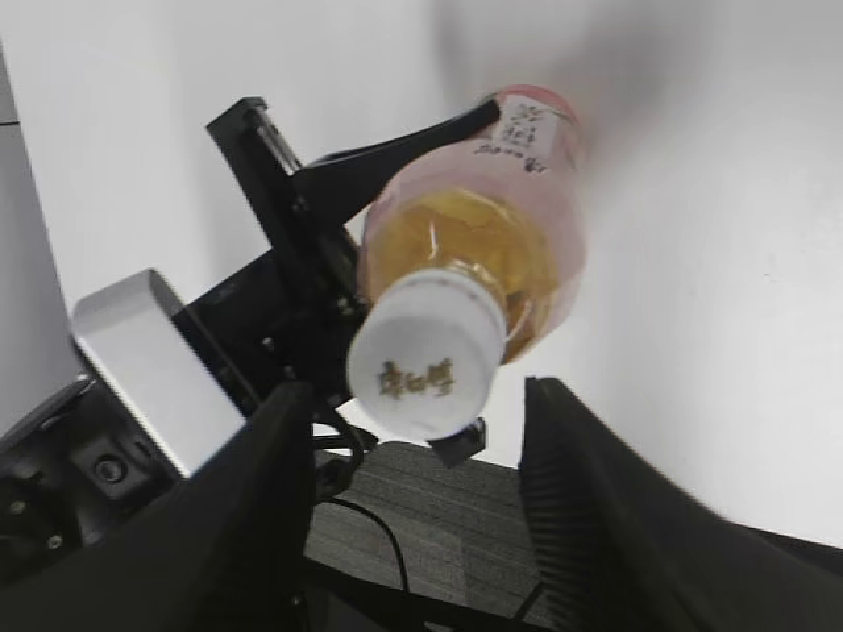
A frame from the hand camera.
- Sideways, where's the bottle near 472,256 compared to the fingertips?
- Right 1.4 cm.
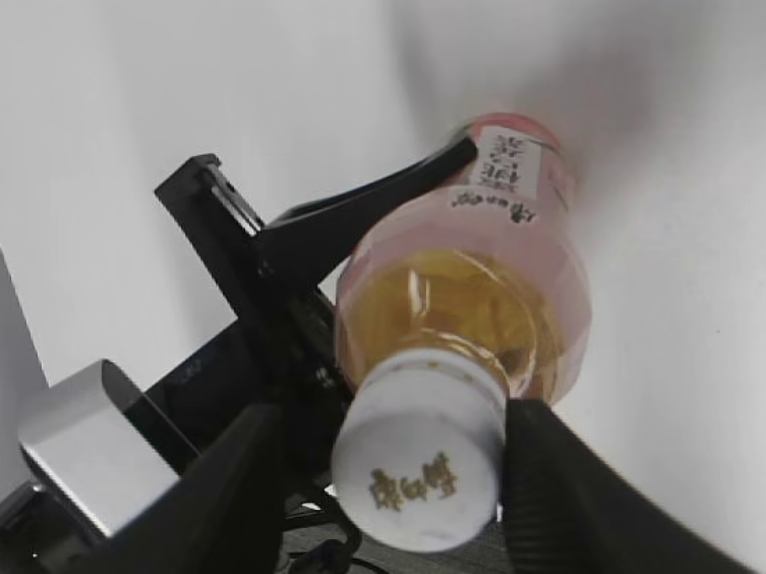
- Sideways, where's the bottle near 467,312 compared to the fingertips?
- Right 1.6 cm.
